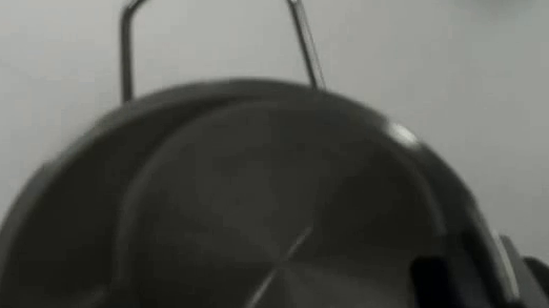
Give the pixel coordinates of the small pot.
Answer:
(267, 203)

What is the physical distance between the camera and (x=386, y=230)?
0.190 m

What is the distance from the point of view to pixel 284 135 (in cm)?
18.6

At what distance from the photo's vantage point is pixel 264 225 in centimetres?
19.4

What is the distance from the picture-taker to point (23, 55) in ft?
0.869

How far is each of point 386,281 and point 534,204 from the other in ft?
0.281

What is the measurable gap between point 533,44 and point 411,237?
0.095 metres

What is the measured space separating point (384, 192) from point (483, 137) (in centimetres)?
8.0

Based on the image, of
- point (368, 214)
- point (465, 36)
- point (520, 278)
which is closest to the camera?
point (520, 278)

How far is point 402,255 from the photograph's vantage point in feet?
0.627

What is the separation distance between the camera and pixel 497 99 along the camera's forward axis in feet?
0.823

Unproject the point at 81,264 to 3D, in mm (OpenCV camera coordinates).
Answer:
(-46, 27, 187)

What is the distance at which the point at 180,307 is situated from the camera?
20.2 cm

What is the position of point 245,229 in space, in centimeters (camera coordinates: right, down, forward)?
(-0.7, 1.9, 19.5)

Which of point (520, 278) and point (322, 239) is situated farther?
point (322, 239)

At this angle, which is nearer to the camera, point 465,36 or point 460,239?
point 460,239

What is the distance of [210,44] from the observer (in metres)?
0.258
